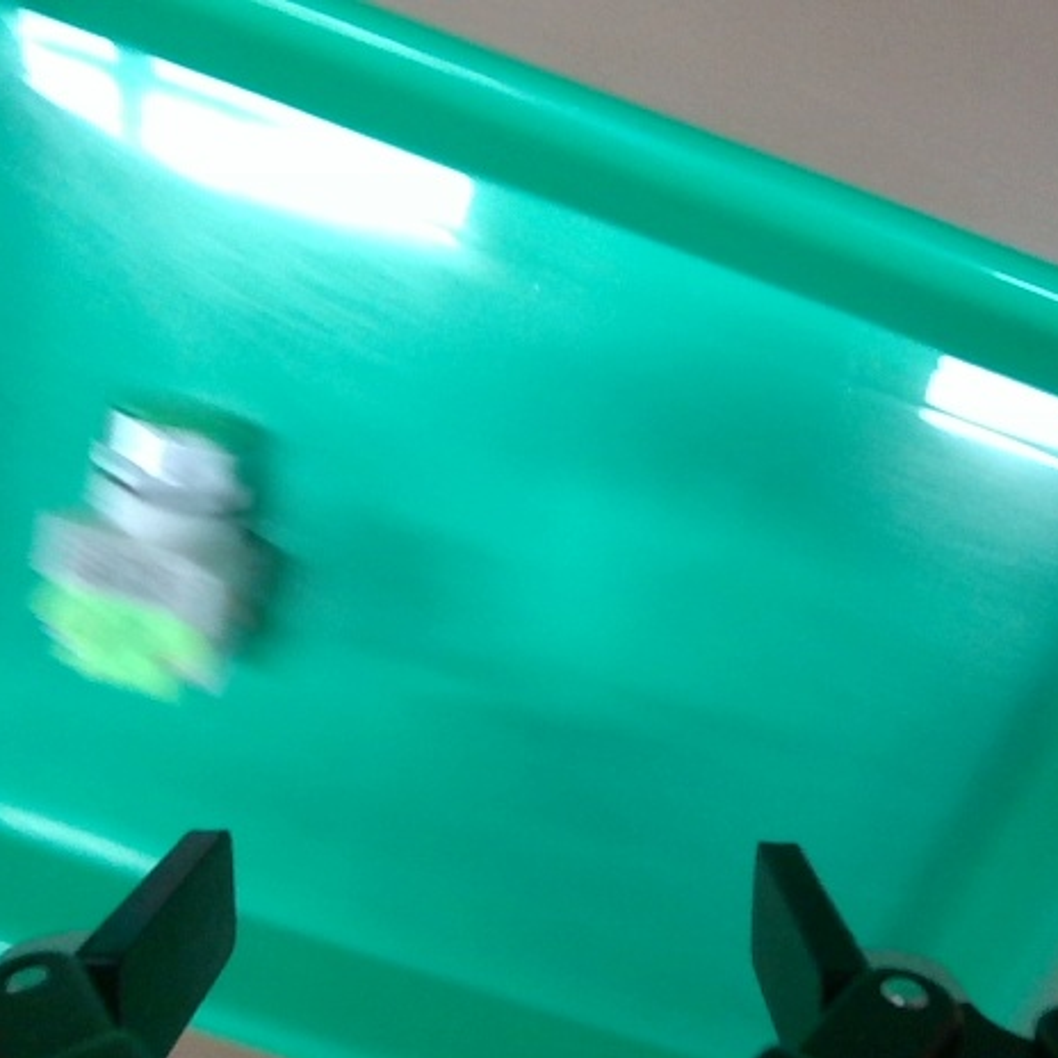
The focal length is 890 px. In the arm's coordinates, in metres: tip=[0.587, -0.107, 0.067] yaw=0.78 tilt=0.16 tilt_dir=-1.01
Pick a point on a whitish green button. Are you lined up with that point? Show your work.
Whitish green button: pixel (144, 571)
Going straight down, the gripper lands at: (520, 725)
Offset right in the picture: about -0.080 m
Offset up in the picture: about 0.051 m
Picture right, in the arm's axes = (cos(yaw), sin(yaw)) = (cos(0.78), sin(0.78)) = (0.711, 0.703)
Picture up, in the arm's axes = (-sin(yaw), cos(yaw)) = (-0.703, 0.711)
Move = offset right * picture right + offset up * picture up = -0.080 * (0.711, 0.703) + 0.051 * (-0.703, 0.711) = (-0.093, -0.020) m
Goal = tip + move = (0.587, -0.107) + (-0.093, -0.020) = (0.494, -0.127) m
Length of the move = sqrt((-0.093)^2 + (-0.020)^2) = 0.095 m
Lined up (within 0.02 m)? 0.095 >= 0.02, so no
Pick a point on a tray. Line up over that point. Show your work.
Tray: pixel (726, 457)
Going straight down, the gripper lands at: (520, 725)
Offset right in the picture: about 0.051 m
Offset up in the picture: about 0.071 m
Picture right, in the arm's axes = (cos(yaw), sin(yaw)) = (cos(0.78), sin(0.78)) = (0.711, 0.703)
Picture up, in the arm's axes = (-sin(yaw), cos(yaw)) = (-0.703, 0.711)
Move = offset right * picture right + offset up * picture up = 0.051 * (0.711, 0.703) + 0.071 * (-0.703, 0.711) = (-0.014, 0.086) m
Goal = tip + move = (0.587, -0.107) + (-0.014, 0.086) = (0.573, -0.021) m
Length of the move = sqrt((-0.014)^2 + 0.086^2) = 0.087 m
Already lined up (within 0.02 m)? 0.087 >= 0.02, so no
